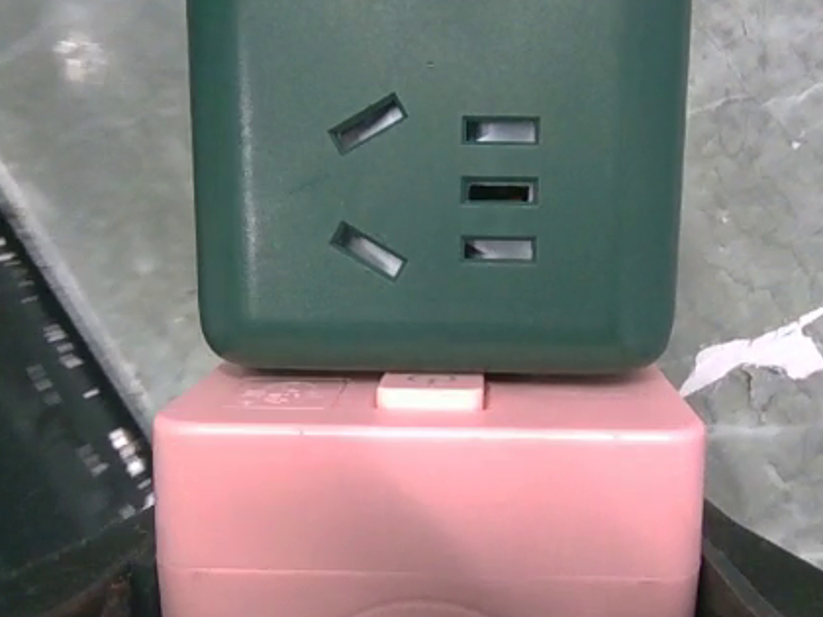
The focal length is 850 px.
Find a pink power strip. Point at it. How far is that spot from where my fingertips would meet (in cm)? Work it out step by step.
Where the fingertips would meet: at (446, 467), depth ≈ 14.9 cm
Pink power strip: at (432, 525), depth ≈ 9.0 cm
Forward = object depth - fingertip depth = 9.0 - 14.9 = -5.9 cm
Right of the fingertips ≈ 0.1 cm
Down from the fingertips ≈ -0.1 cm
Total distance = √(forward² + right² + down²) = √((-5.9)² + 0.1² + (-0.1)²) = 5.9 cm
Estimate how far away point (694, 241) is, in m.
0.182
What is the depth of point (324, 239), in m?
0.095
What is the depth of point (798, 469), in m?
0.185
